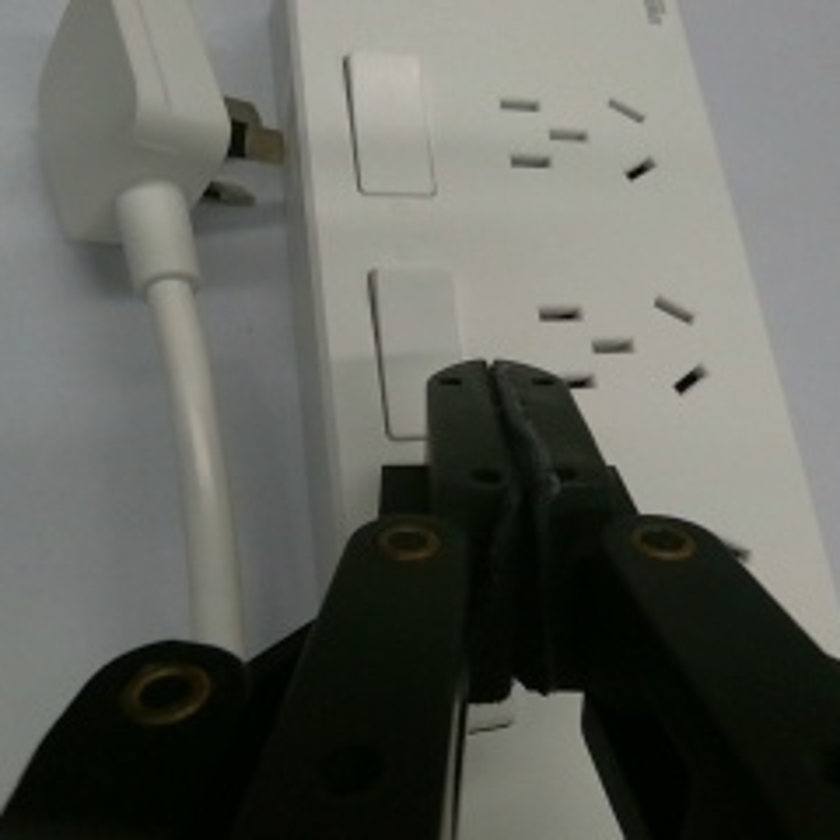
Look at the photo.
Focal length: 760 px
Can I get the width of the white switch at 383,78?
About 1.3 centimeters across.
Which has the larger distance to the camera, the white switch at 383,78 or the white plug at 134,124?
The white switch is more distant.
